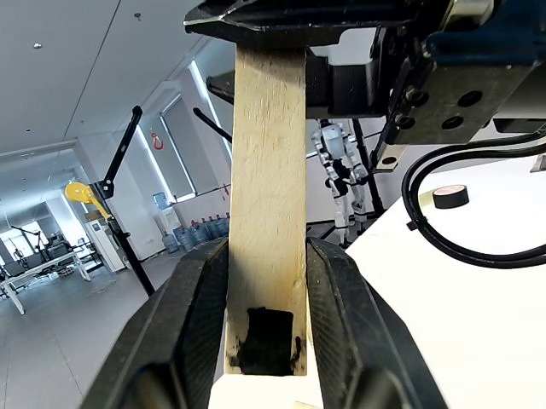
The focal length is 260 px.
Operator: dist the spot at pixel (493, 347) to the spot at pixel (248, 127)? Measure in millimetres. No need to be exact.
Robot: 455mm.
Operator: How far off is the spot at pixel (150, 302) from whoever took this picture? Measure in millimetres. No need to be exact.
Robot: 62mm.
Operator: The spot at pixel (333, 250) closer than the spot at pixel (493, 347)? (Y/N)
Robot: Y.
Operator: From where this photo was taken, how far away is the spot at pixel (489, 356)? Measure in millimetres. No need to be exact.
Robot: 345mm.
Operator: Estimate how far the spot at pixel (484, 395) lies from the spot at pixel (150, 302) in the physical scene. Measure in millimetres. No need to be exact.
Robot: 415mm.
Operator: Quick one: how much further out is the spot at pixel (484, 395) than the spot at pixel (248, 127)? Measure in millimetres. No need to be exact.
Robot: 204mm.
